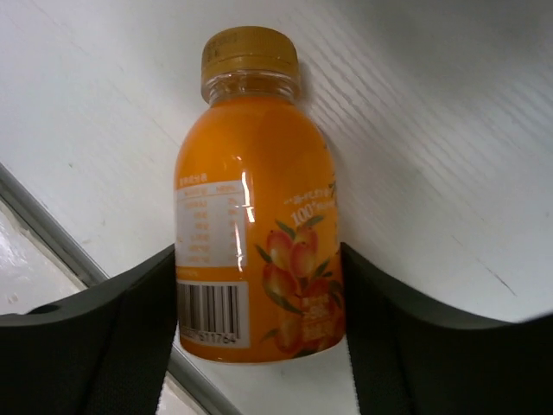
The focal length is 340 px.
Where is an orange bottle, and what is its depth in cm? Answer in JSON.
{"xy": [257, 248], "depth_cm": 10.2}
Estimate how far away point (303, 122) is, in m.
0.120
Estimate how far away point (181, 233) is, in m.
0.113
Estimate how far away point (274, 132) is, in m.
0.110
